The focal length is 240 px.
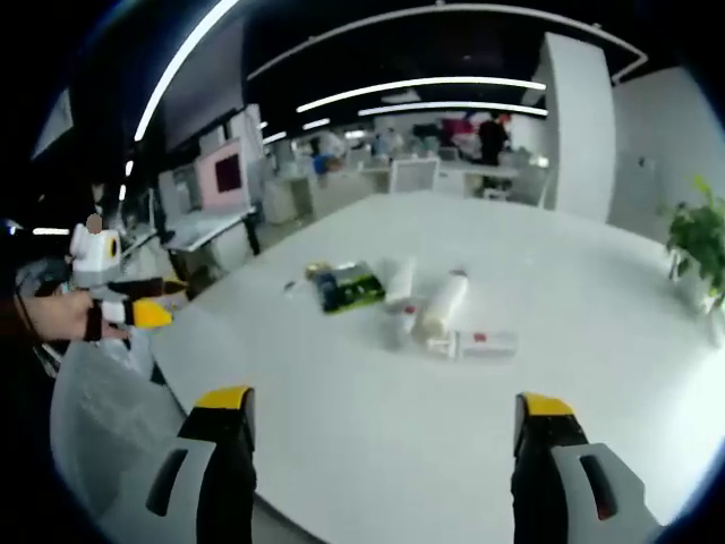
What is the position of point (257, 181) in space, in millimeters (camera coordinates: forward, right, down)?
(3499, -2029, -1733)

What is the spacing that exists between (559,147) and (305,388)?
2.947 m

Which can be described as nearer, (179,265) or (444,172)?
(179,265)

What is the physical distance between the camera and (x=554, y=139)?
70.27 inches

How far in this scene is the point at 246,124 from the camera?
10.188 ft

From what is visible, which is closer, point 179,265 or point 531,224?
point 531,224

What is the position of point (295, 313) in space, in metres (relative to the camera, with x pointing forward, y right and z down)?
(0.407, -0.144, 0.054)

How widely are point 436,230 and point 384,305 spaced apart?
0.369m

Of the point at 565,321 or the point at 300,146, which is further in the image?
the point at 300,146

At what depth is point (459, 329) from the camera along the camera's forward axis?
0.333m

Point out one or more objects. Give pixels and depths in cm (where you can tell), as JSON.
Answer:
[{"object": "bottle", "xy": [444, 304], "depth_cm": 33.0}, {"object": "red-labelled tube", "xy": [477, 343], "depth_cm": 26.8}, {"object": "round white table", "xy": [374, 453], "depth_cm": 19.4}, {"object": "potted plant", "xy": [697, 238]}]

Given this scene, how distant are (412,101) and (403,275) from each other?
5012 mm

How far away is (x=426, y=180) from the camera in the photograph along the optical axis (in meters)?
1.838

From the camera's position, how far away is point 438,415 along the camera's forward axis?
0.224 m

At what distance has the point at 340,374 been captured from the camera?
288mm

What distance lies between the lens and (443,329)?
30.0 centimetres

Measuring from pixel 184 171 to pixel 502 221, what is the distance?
5.001 m

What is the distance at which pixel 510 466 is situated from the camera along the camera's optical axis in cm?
15.5
